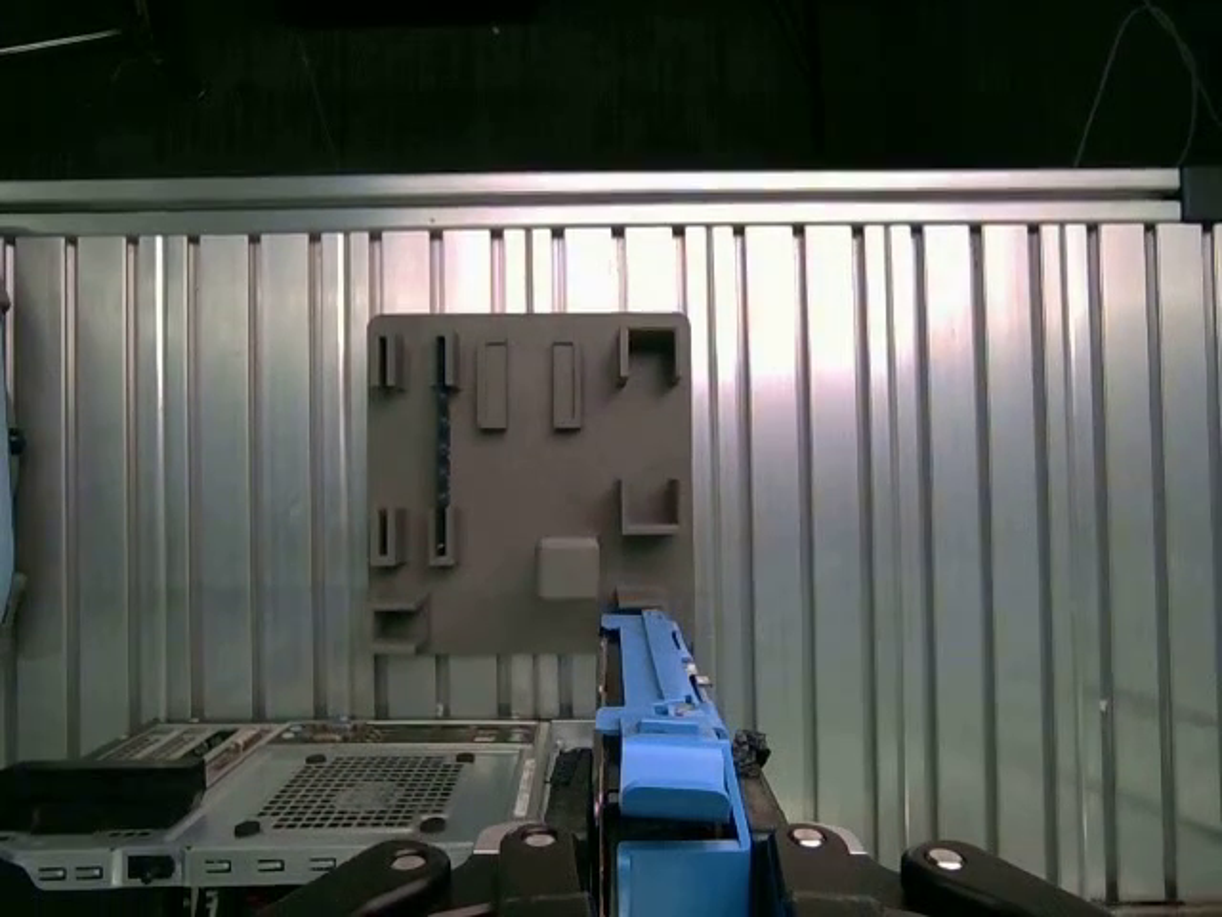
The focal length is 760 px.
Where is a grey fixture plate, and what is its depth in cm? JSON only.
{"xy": [526, 480], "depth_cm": 47.8}
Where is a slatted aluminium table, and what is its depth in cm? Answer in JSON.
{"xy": [955, 480], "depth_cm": 49.5}
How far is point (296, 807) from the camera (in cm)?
35.3
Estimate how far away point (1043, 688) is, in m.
0.494
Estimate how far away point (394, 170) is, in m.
1.296
